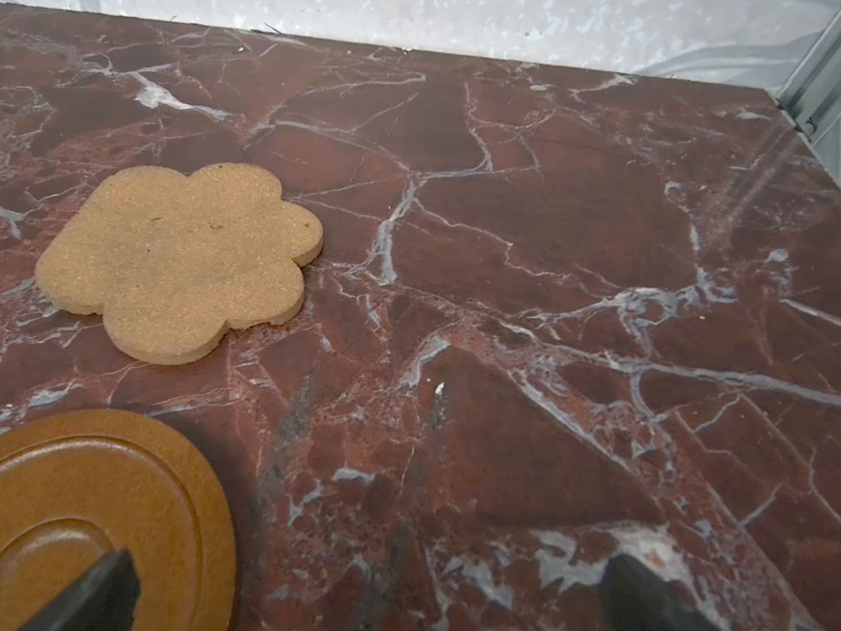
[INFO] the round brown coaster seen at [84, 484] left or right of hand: left
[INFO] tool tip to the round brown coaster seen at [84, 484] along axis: 5.2 centimeters
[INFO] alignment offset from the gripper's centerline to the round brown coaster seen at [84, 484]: left: 8.8 centimeters; down: 3.0 centimeters
